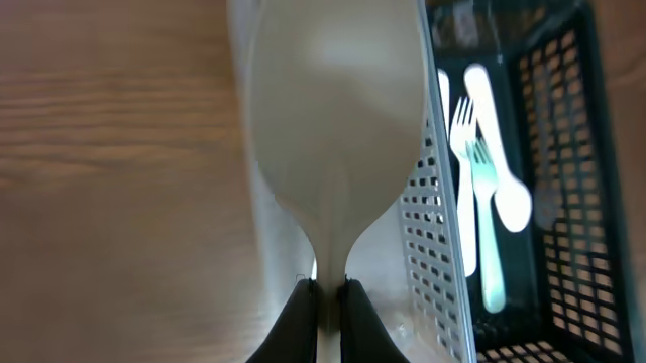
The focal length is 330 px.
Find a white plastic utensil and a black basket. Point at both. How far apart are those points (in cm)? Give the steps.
White plastic utensil: pixel (512, 198), depth ≈ 29.8 cm
Black basket: pixel (568, 319), depth ≈ 26.8 cm
Offset in the image plane ≈ 10.4 cm
Depth offset = 29.8 − 26.8 = 3.0 cm
Total distance = √(offset in the image plane² + depth offset²) = √(10.4² + 3.0²) = 10.8 cm
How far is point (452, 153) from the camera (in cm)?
29.5
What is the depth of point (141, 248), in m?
0.283
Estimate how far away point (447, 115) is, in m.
0.297
